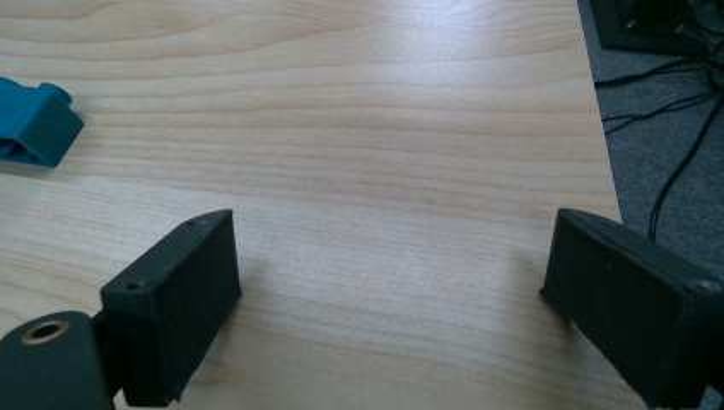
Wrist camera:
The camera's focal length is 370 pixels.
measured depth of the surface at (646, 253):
0.064 meters.
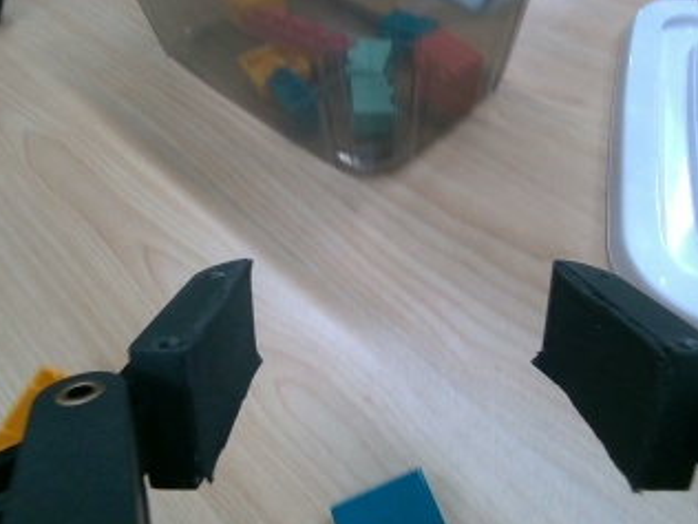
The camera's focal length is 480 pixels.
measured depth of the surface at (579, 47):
0.294 meters.
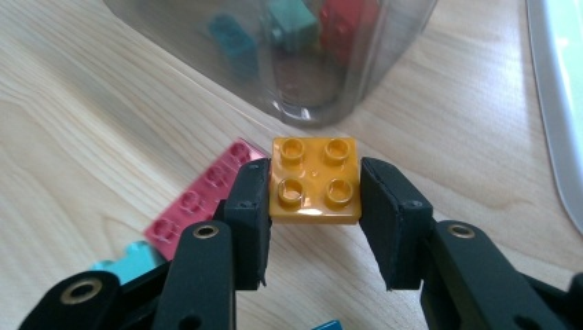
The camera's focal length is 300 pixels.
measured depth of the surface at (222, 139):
0.163 meters.
